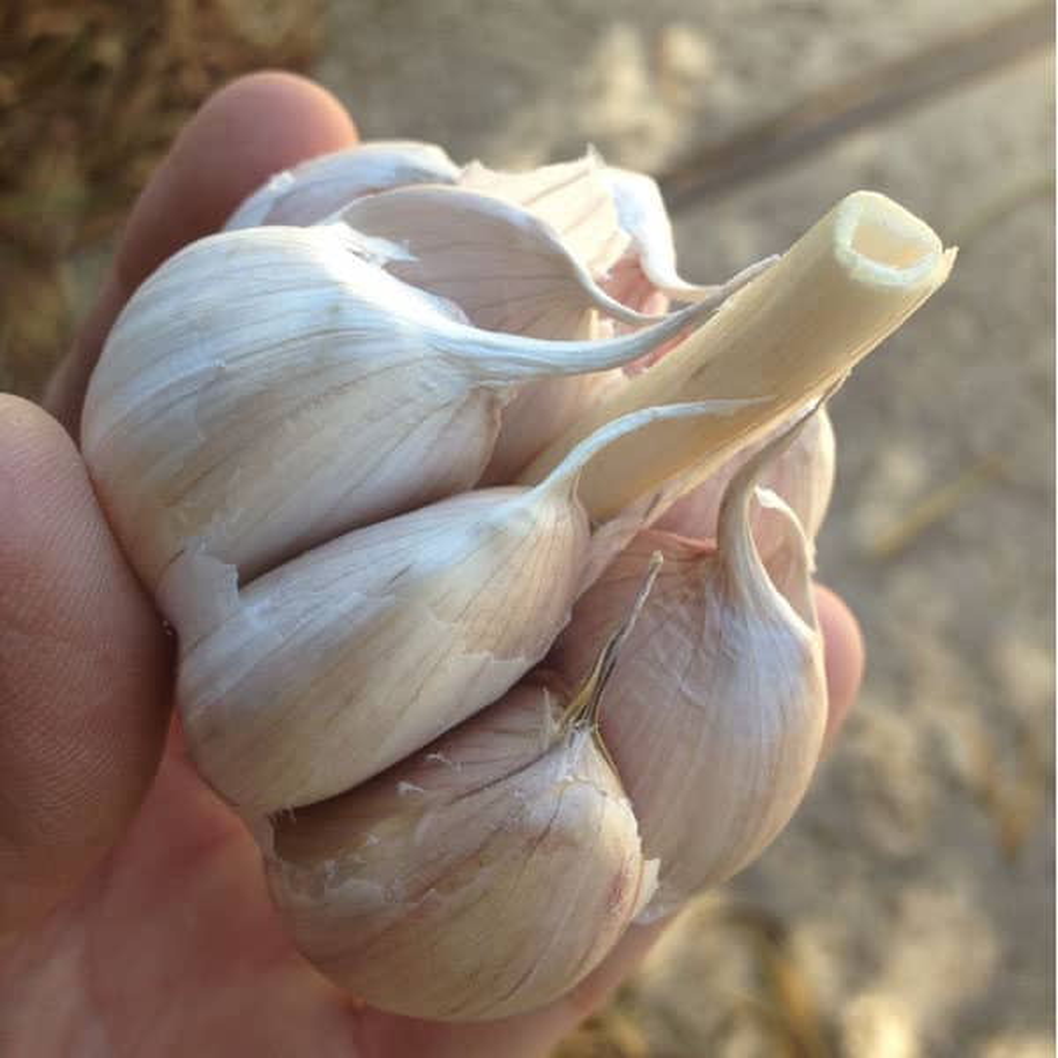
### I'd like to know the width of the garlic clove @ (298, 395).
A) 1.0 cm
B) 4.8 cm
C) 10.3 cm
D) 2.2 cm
D) 2.2 cm

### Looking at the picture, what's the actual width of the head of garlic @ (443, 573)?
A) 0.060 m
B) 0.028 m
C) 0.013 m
A) 0.060 m

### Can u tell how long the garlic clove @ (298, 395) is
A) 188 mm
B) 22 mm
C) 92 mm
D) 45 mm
D) 45 mm

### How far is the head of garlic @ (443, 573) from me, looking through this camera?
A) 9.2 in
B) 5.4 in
B) 5.4 in

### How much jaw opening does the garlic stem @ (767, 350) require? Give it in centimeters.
0.9 cm

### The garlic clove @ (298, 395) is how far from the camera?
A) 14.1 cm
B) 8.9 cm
A) 14.1 cm

